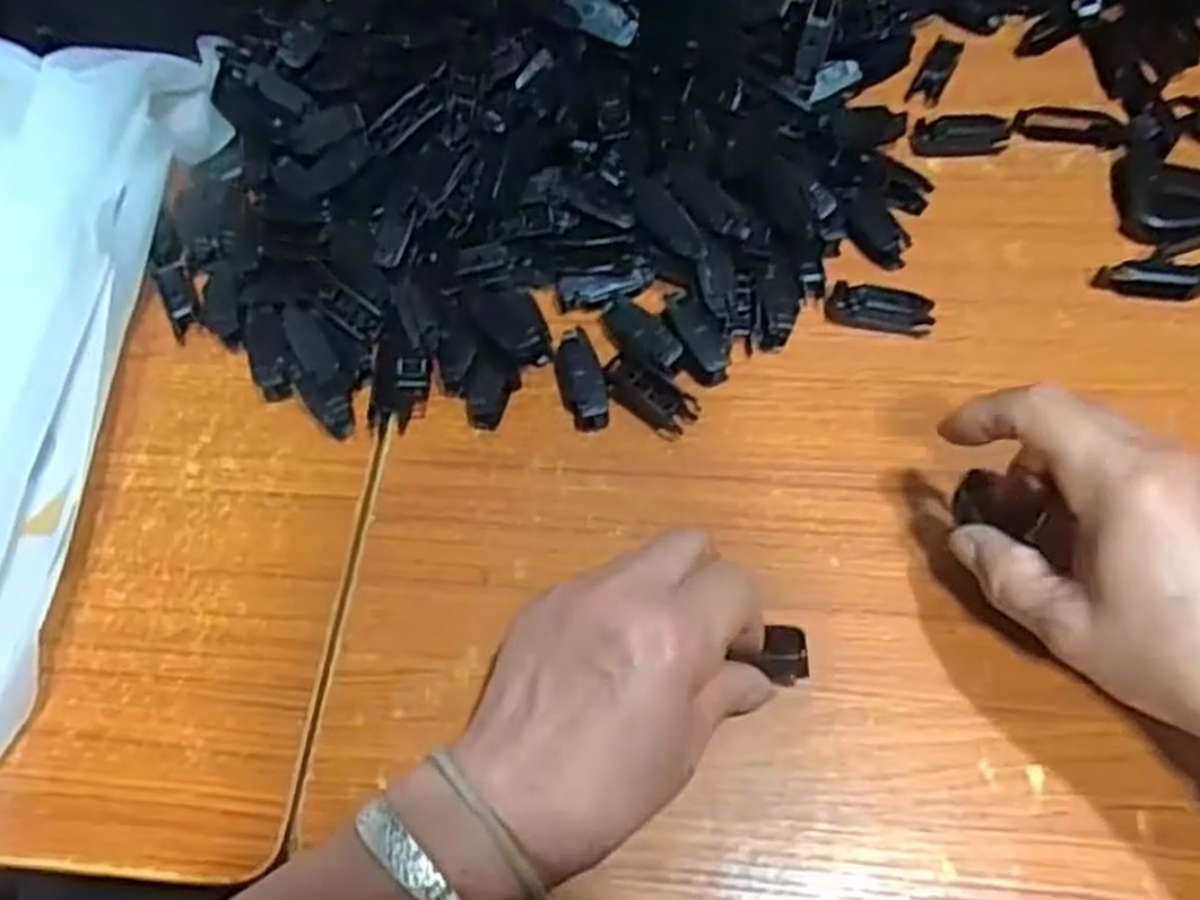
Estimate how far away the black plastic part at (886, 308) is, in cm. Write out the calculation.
Edge pixels: (824, 302), (934, 318)
Actual span ≈ 5.4 cm
Apparent span = √((934 - 824)² + (318 - 302)²) = 111 px
Focal length ≈ 900 px
Distance from the camera = focal length · actual span / apparent span = 900 · 5.4 / 111 = 43.8 cm
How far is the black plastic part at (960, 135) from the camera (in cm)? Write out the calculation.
Edge pixels: (910, 136), (1011, 134)
Actual span ≈ 5.5 cm
Apparent span = √((1011 - 910)² + (136 - 134)²) = 101 px
Distance from the camera = focal length · actual span / apparent span = 900 · 5.5 / 101 = 49.0 cm
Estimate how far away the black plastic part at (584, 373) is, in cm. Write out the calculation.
Edge pixels: (569, 330), (594, 431)
Actual span ≈ 4.9 cm
Apparent span = √((594 - 569)² + (431 - 330)²) = 104 px
Distance from the camera = focal length · actual span / apparent span = 900 · 4.9 / 104 = 42.4 cm
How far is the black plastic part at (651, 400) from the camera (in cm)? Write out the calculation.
Edge pixels: (607, 364), (691, 423)
Actual span ≈ 4.8 cm
Apparent span = √((691 - 607)² + (423 - 364)²) = 103 px
Distance from the camera = focal length · actual span / apparent span = 900 · 4.8 / 103 = 41.9 cm
